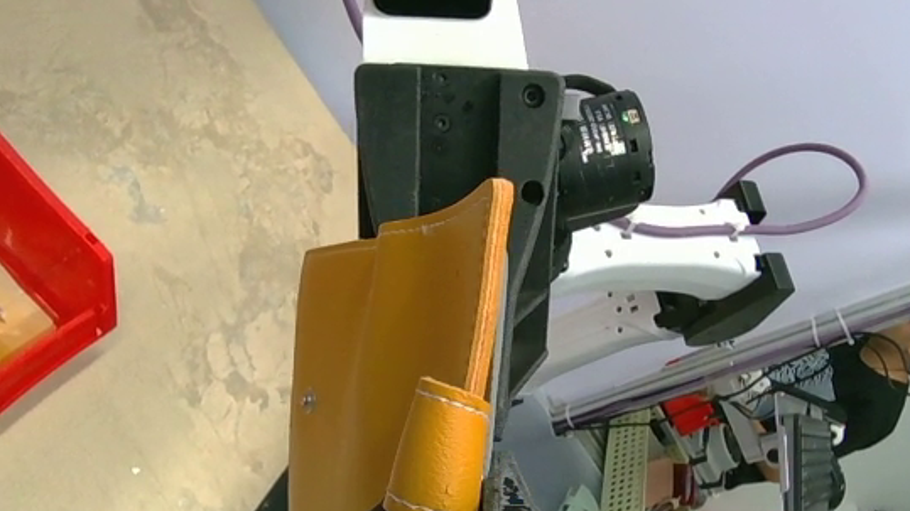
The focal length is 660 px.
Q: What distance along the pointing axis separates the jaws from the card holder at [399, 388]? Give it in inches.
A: 0.3 in
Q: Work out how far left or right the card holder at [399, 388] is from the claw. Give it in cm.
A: 1.4 cm left
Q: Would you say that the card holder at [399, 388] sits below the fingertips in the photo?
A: no
